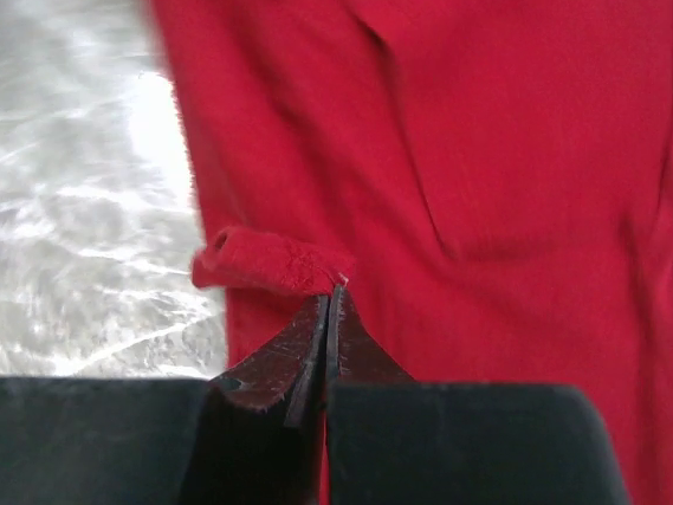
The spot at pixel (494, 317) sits 0.23 m from the camera.
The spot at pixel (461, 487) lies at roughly 0.03 m from the camera.
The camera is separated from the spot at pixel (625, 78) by 0.22 m.
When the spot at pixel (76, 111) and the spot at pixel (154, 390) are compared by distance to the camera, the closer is the spot at pixel (154, 390).
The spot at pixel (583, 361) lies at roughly 0.23 m from the camera.
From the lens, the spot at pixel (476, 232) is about 0.22 m away.
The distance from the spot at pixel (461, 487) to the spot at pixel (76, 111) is 0.24 m.
